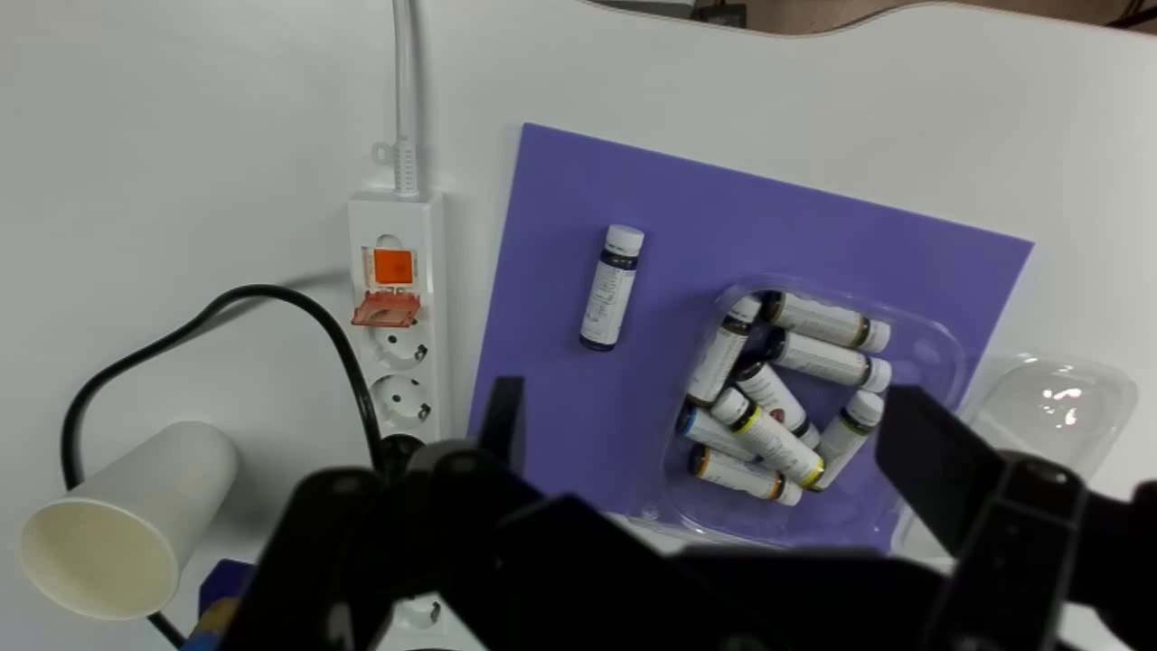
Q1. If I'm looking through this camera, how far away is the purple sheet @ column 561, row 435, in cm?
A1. Approx. 47.4 cm

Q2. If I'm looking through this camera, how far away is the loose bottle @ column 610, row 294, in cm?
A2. Approx. 40.6 cm

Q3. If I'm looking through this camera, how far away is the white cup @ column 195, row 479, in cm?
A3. Approx. 42.8 cm

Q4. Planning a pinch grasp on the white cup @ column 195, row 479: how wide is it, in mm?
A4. Approx. 84 mm

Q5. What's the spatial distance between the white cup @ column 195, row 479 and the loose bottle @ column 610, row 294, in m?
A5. Approx. 0.293 m

